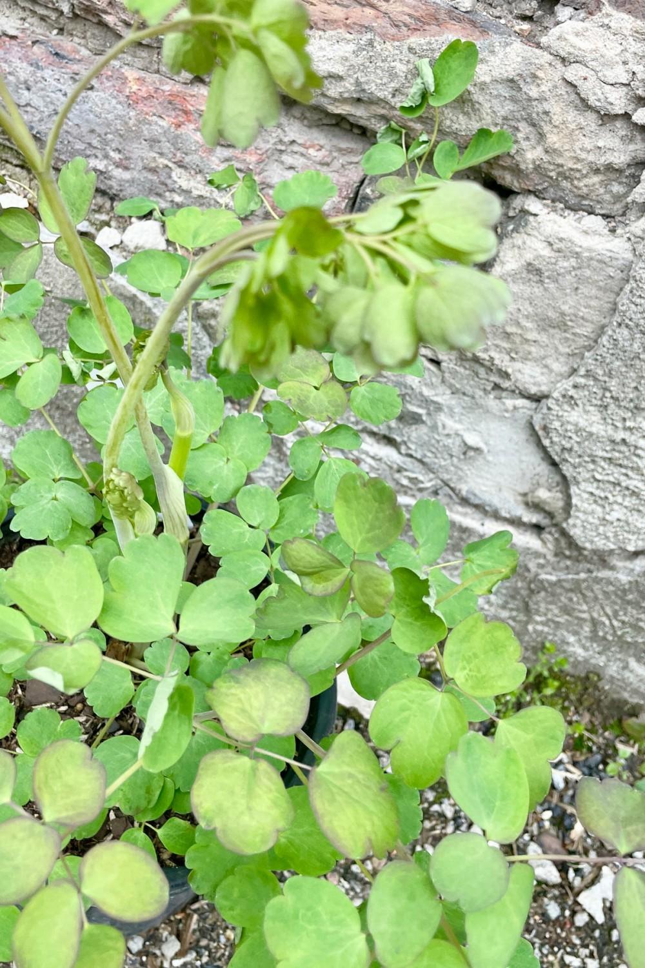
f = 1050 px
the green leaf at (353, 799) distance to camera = 0.456 metres
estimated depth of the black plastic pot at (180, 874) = 0.597 metres
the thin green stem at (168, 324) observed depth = 0.428 metres
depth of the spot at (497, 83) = 0.643 metres
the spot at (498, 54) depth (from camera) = 0.636 metres
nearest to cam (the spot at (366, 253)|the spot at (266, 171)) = the spot at (366, 253)
